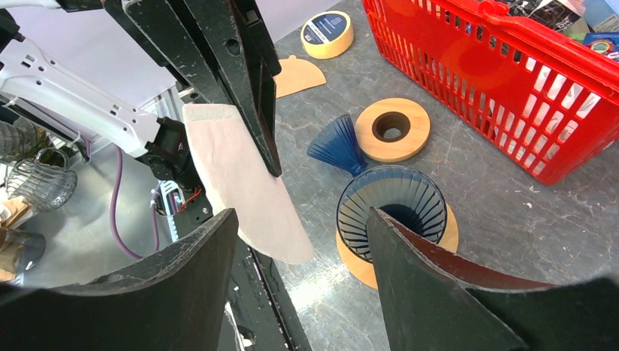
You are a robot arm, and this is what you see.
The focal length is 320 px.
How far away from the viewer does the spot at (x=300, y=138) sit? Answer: 609 mm
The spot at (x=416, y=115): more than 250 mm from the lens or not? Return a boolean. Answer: true
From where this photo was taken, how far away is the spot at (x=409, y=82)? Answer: 592 mm
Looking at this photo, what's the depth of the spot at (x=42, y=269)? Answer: 652 mm
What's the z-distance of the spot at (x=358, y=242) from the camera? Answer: 304 mm
